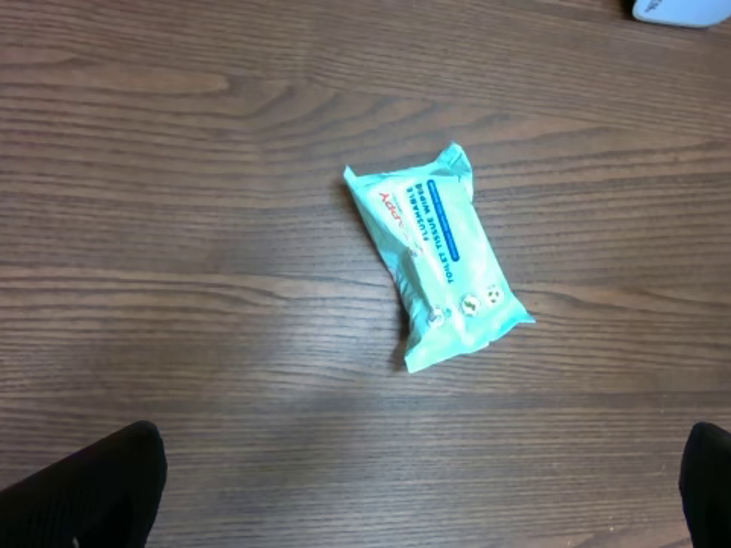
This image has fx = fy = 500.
Question: I'd like to know the distance between the spot at [497, 323] and the spot at [545, 422]. Answer in centimetres. Reply in plain English.
Answer: The spot at [545, 422] lies at a distance from the spot at [497, 323] of about 8.3 cm.

Question: Distance of the spot at [584, 347] relative to the spot at [395, 194] (centimetres)? Reply in plain English.
Answer: A string stretched from the spot at [395, 194] to the spot at [584, 347] would measure 16.7 cm.

Question: Estimate the camera's range to the spot at [395, 194]. Answer in centimetres. Reply in plain English.
Answer: The range from the camera to the spot at [395, 194] is 28.4 cm.

Question: Estimate how far the spot at [497, 492] lies from the spot at [396, 247] in the physical scene. Answer in centimetres. Reply in plain English.
Answer: The straight-line distance between the spot at [396, 247] and the spot at [497, 492] is 16.6 cm.

Question: distance from camera to the spot at [497, 323] (centimetres)? Reply in plain English.
Answer: The depth of the spot at [497, 323] is 28.5 cm.

Question: What's the depth of the spot at [217, 360] in this frame (centimetres)? Reply in plain English.
Answer: In camera coordinates, the spot at [217, 360] has a depth of 29.0 cm.

Question: Can you tell how far the spot at [396, 247] is from the camera (centimetres)? Reply in plain English.
Answer: Looking through the camera, the spot at [396, 247] is about 28.8 cm away.

Question: Does the spot at [584, 347] sit beyond the 66 cm mark from the camera? True or false?
Answer: false

